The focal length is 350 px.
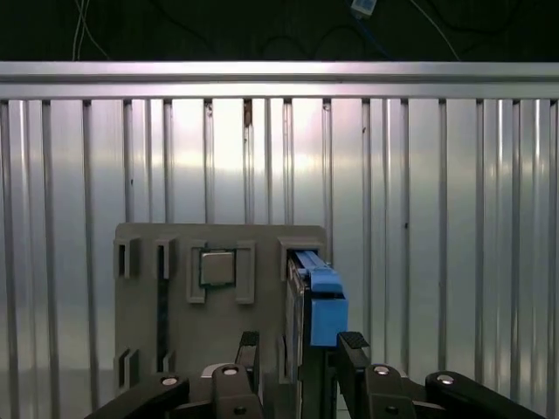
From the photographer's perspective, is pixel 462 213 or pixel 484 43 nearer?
pixel 462 213

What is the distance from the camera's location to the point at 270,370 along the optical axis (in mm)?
345

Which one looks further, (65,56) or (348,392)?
(65,56)

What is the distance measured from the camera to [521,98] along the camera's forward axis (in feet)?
1.170

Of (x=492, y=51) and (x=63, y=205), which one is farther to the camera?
(x=492, y=51)

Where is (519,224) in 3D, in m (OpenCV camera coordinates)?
(0.255, 0.012, 0.361)

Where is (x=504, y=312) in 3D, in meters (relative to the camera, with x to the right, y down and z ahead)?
(0.240, 0.104, 0.362)

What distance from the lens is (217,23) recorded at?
115.4cm

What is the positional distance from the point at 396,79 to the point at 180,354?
13.98 inches

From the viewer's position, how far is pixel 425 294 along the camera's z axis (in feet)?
1.177

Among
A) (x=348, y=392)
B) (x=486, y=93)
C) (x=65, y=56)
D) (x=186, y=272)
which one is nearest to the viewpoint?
(x=348, y=392)

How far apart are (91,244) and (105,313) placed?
71 mm

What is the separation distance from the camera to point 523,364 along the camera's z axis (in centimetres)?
36.4

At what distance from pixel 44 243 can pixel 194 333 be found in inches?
6.88

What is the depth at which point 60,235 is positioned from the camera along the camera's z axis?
0.344m

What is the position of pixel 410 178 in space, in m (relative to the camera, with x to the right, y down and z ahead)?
(0.137, -0.036, 0.356)

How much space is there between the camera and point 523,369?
0.364 meters

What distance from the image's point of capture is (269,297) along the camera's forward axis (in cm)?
34.3

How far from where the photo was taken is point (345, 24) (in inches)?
46.10

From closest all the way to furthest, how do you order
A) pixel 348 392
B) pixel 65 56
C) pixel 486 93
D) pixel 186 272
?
pixel 348 392, pixel 186 272, pixel 486 93, pixel 65 56

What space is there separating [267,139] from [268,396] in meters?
0.260

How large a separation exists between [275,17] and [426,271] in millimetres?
1088

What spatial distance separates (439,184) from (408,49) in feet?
3.367
